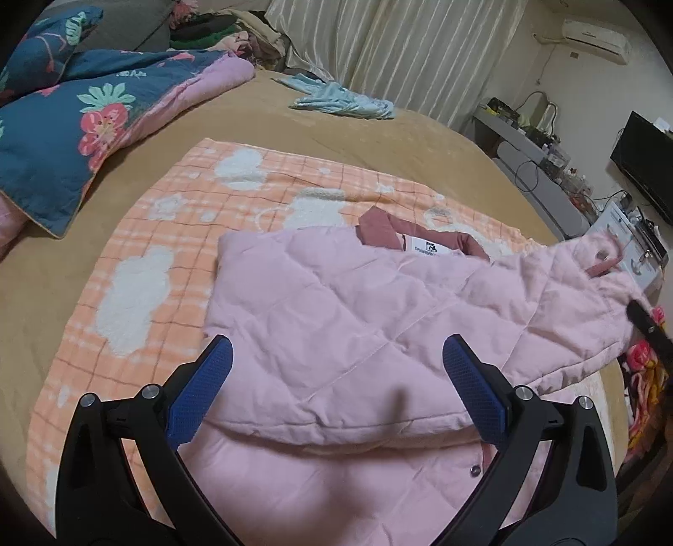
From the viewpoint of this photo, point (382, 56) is 1755 mm away.
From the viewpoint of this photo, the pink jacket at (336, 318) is 191 mm away.
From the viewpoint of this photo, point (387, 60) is 1782 mm away.
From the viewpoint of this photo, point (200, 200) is 341 mm away.
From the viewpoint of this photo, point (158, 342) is 201 mm away.
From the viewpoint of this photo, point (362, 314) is 194 mm away.
